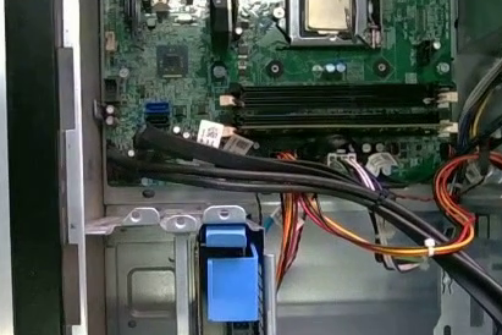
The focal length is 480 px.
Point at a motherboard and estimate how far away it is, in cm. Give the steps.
Position in the image: (269, 27)
Edges: (103, 42), (451, 42)
Span in the image = 451 − 103 = 348 px
Real span ≈ 24.4 cm
Distance = focal length × real span ÷ span in the image = 480 × 24.4 ÷ 348 = 33.7 cm
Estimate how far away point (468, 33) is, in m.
0.33
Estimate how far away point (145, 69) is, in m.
0.34
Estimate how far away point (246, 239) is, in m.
0.20
